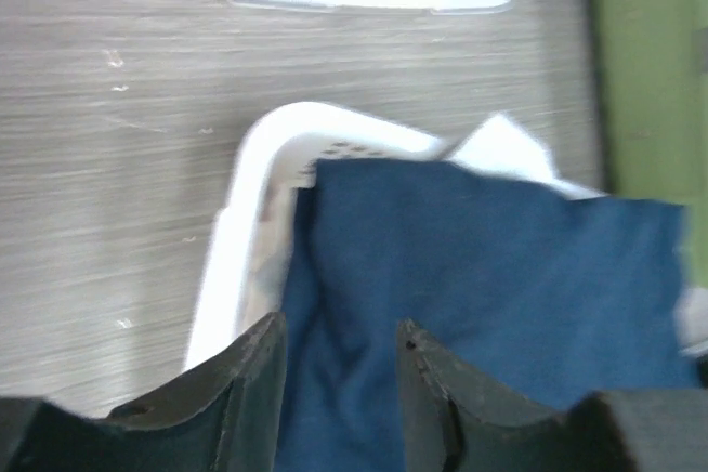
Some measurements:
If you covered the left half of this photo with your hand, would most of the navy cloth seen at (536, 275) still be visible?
yes
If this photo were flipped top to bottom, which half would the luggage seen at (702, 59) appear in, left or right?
right
